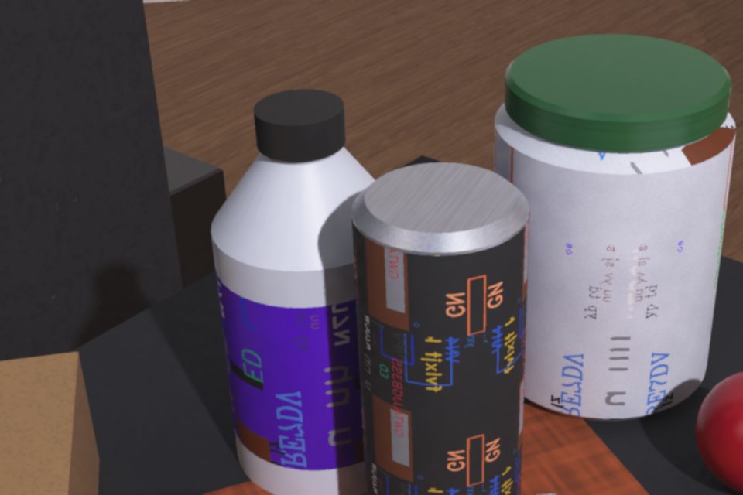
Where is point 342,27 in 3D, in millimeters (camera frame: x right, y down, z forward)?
(-85, -647, 3545)

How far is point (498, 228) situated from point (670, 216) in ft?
0.352

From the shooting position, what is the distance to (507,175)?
0.445 meters

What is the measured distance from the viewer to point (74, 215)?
83.9cm

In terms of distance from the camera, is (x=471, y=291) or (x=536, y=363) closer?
(x=471, y=291)

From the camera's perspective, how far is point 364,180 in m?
0.409

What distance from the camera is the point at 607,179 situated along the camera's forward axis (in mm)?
416

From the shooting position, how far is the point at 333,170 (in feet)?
1.308

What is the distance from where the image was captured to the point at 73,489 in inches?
15.25

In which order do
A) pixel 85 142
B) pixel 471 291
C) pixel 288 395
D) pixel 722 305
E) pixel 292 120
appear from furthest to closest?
1. pixel 85 142
2. pixel 722 305
3. pixel 288 395
4. pixel 292 120
5. pixel 471 291

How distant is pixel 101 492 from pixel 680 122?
0.818 ft

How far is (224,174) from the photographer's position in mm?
2736

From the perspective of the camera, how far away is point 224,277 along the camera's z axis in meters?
0.412

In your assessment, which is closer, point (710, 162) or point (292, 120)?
point (292, 120)

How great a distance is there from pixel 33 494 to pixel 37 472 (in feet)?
0.034

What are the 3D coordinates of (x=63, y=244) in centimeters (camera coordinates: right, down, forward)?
(-21.4, -0.2, 83.9)

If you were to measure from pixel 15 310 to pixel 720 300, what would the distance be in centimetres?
48.8
